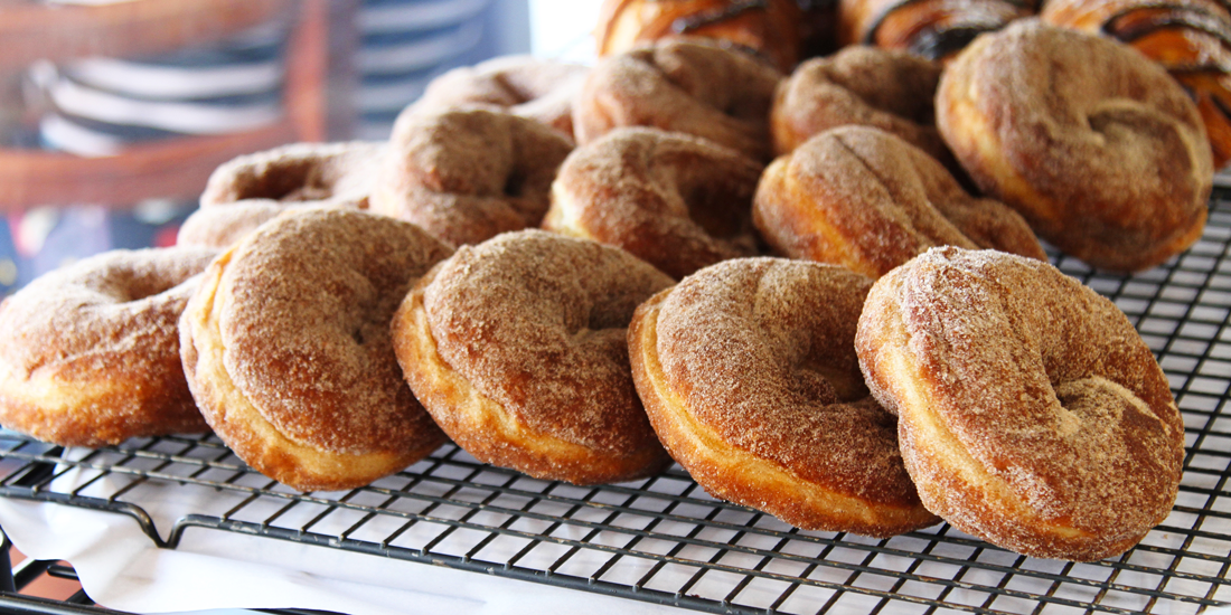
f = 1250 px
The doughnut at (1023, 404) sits 31 cm from the camera.
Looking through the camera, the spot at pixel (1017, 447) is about 30 cm away.
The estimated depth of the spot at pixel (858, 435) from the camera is 34 cm.
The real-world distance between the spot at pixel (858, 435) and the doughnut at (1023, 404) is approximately 5 cm.
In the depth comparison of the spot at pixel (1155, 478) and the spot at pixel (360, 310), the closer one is the spot at pixel (1155, 478).
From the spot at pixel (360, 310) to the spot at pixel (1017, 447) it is 20 cm.
